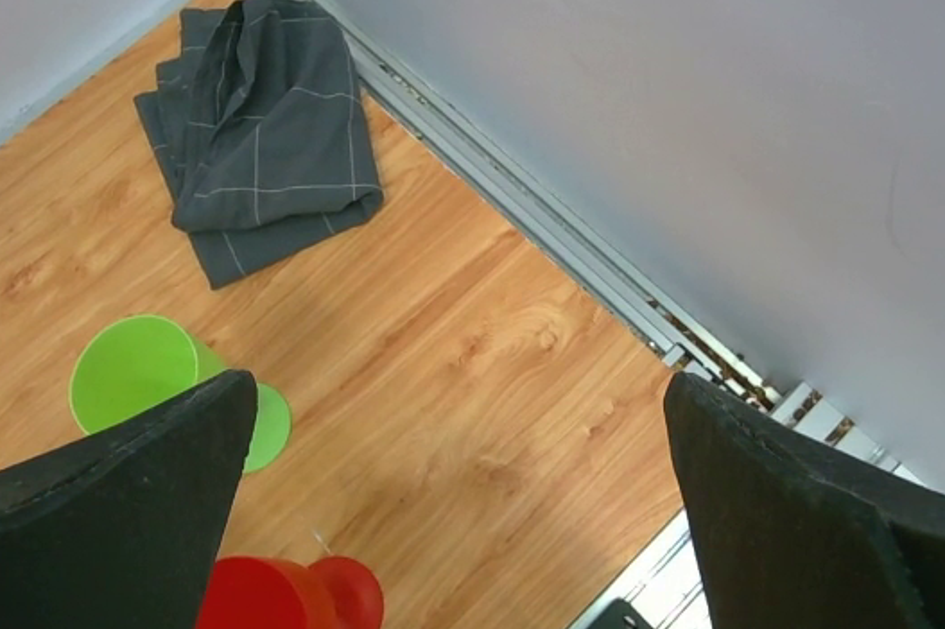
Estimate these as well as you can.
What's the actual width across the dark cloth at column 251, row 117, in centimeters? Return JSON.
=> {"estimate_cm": 20}
